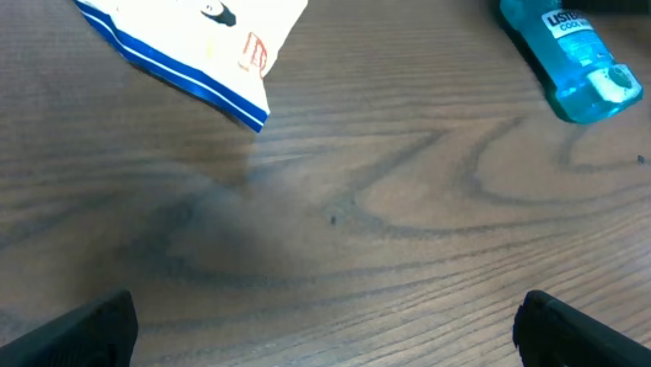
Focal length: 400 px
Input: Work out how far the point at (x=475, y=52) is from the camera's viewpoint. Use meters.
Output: 0.331 meters.
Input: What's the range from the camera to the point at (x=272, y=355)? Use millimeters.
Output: 204 millimeters.
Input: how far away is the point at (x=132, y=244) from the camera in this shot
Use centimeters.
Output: 20.2 centimeters.
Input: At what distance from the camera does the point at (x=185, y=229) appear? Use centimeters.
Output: 21.2 centimeters.
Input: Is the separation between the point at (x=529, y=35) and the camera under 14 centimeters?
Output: Nope.
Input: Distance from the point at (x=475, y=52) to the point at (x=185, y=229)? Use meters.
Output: 0.269 meters.
